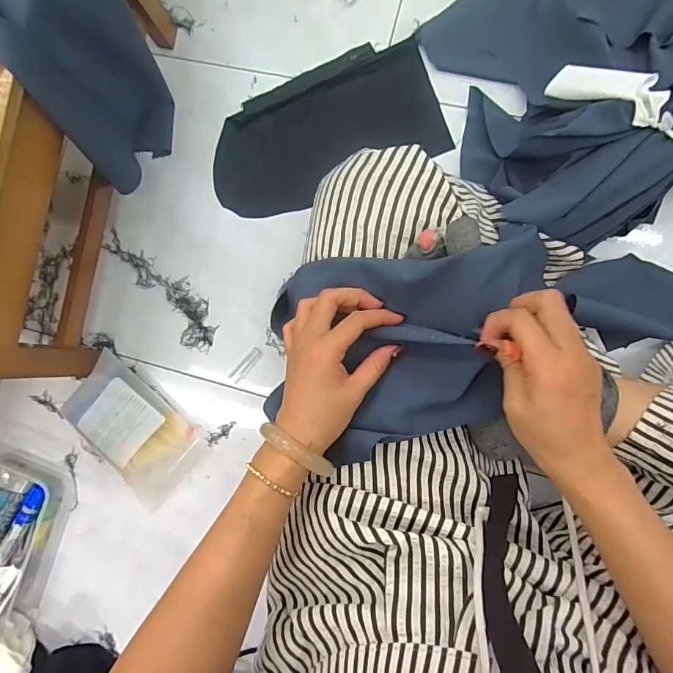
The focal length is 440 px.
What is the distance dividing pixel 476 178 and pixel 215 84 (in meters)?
0.351

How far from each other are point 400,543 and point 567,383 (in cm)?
16.7

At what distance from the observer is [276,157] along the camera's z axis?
0.559m

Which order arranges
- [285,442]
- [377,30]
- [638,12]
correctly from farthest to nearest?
[377,30] > [638,12] > [285,442]

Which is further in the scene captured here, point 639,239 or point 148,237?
point 148,237

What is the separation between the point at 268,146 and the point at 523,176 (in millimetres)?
310

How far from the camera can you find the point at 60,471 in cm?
56.2

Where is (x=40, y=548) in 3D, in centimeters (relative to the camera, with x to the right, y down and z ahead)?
(-37.7, 27.0, 55.6)

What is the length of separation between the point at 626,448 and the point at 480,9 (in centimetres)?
51.0

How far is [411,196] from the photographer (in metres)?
0.384

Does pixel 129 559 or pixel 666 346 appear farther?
pixel 129 559

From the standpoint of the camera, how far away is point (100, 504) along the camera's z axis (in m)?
0.559

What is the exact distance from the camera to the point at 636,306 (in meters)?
0.476

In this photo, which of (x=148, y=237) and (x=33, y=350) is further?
(x=148, y=237)

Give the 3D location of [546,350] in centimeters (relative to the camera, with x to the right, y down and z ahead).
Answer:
(13.9, 0.9, 28.9)

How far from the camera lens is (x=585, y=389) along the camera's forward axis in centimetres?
29.2

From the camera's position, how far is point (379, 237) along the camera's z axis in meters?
0.371

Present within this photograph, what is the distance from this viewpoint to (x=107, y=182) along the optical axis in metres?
0.513

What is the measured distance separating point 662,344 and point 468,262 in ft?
0.975

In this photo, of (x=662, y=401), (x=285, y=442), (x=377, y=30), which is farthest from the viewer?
(x=377, y=30)

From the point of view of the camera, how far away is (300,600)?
1.252 ft

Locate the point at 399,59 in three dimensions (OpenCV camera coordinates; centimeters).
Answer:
(7.7, -33.8, 53.2)

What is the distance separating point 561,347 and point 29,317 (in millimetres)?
624
